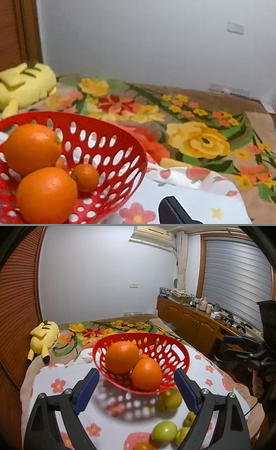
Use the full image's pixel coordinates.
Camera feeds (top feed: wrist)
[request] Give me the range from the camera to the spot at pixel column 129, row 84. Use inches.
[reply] 55.3 inches.
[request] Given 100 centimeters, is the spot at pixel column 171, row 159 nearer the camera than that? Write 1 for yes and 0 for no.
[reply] 1
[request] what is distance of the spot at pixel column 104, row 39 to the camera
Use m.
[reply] 2.064 meters.
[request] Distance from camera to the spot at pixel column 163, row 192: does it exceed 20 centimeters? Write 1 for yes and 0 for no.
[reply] 1
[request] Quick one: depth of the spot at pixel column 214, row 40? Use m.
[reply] 1.865 meters.
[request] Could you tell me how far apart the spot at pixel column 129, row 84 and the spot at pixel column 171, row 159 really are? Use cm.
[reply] 70.4 centimeters.
